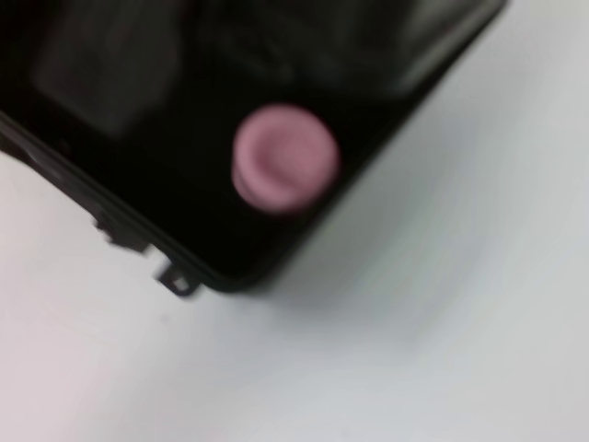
(1) Can you measure the spot at pixel [515, 396] to the peach at [283, 159]? Use a full sentence.
Solution: The distance separating the spot at pixel [515, 396] and the peach at [283, 159] is roughly 7.3 inches.
(2) What's the as-the-crow-flies distance from the box at [139, 110] to the spot at pixel [337, 251]? Use a full sentence.
Solution: The actual distance between the box at [139, 110] and the spot at pixel [337, 251] is close to 5.7 inches.
(3) Give me the range from the camera to the peach at [283, 159]. Use a full sentence.
Solution: The peach at [283, 159] has a depth from the camera of 12.3 inches.
